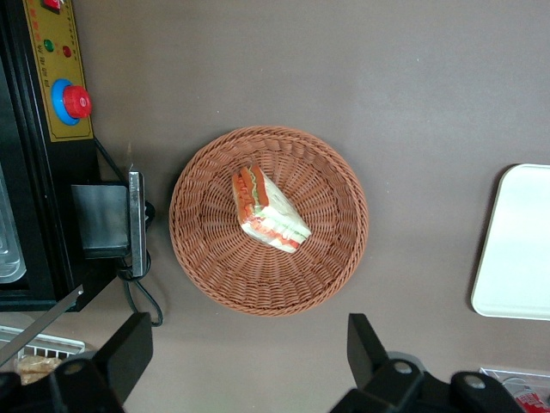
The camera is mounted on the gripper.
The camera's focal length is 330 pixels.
Between the basket at pixel (193, 259) and the sandwich at pixel (268, 209), the end effector is closest to the sandwich.
